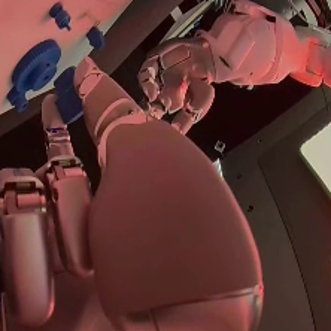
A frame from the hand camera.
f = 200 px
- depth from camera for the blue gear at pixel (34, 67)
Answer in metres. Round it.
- It's 0.16 metres away.
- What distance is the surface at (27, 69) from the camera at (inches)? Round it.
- The depth is 6 inches.
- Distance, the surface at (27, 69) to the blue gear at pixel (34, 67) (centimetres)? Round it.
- Estimated: 1 centimetre.
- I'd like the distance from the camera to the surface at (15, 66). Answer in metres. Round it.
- Maybe 0.14 metres.
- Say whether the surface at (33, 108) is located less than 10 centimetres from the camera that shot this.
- No
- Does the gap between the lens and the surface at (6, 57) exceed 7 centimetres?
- Yes
